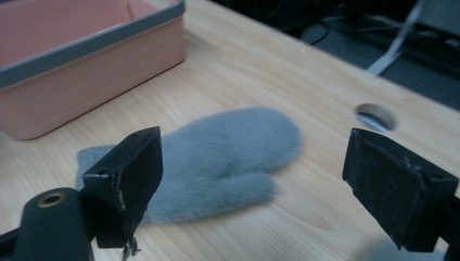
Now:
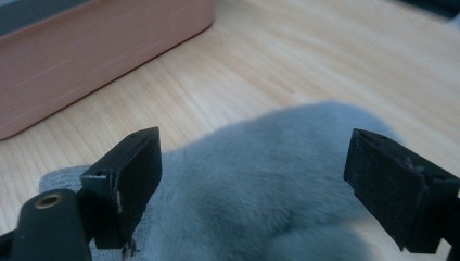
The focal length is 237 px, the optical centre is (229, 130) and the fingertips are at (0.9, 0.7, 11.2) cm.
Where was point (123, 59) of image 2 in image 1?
[122, 83]
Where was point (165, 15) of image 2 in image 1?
[152, 54]
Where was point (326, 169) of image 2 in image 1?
[256, 150]
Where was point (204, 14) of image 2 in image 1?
[179, 53]
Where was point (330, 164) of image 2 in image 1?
[259, 147]
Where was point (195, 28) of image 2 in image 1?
[173, 62]
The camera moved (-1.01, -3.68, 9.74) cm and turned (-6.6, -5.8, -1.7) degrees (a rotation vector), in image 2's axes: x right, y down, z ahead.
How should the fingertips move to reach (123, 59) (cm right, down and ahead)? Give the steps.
In image 1: (122, 83)
Lens distortion: small
Without the rotation = (122, 83) rotated by (6.6, 5.8, 1.7) degrees = (149, 53)
Shift in x = 149 - 123 = 26 px
Pixels from centre = 149 - 229 = -80 px
Depth = (focal length × move right - pixels from centre × move ahead) / shift = (237 × (-1.01) - (-80) × 9.74) / 26 = (-239.37 - (-779.2)) / 26 = 539.83 / 26 = 20.8 cm
Right of the camera = (x - centre x) × depth / focal length = (123 - 229) × 20.8 / 237 = -9.3 cm
Down from the camera = (y - centre y) × depth / focal length = (59 - 130) × 20.8 / 237 = -6.2 cm
From the fingertips = (right, down, depth) - fingertips = (-9.3, -6.2, 20.8) - (0.9, 0.7, 11.2) = (-10.2, -6.9, 9.6) cm
Is that point where the fingertips would close? no
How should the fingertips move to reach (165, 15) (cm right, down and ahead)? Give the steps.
In image 1: (152, 54)
Lens distortion: small
Without the rotation = (152, 54) rotated by (6.6, 5.8, 1.7) degrees = (178, 23)
Shift in x = 178 - 165 = 13 px
Pixels from centre = 178 - 229 = -51 px
Depth = (focal length × move right - pixels from centre × move ahead) / shift = (237 × (-1.01) - (-51) × 9.74) / 13 = (-239.37 - (-496.74)) / 13 = 257.37 / 13 = 19.8 cm
Right of the camera = (x - centre x) × depth / focal length = (165 - 229) × 19.8 / 237 = -5.3 cm
Down from the camera = (y - centre y) × depth / focal length = (15 - 130) × 19.8 / 237 = -9.6 cm
From the fingertips = (right, down, depth) - fingertips = (-5.3, -9.6, 19.8) - (0.9, 0.7, 11.2) = (-6.2, -10.3, 8.6) cm
Is that point where the fingertips would close? no
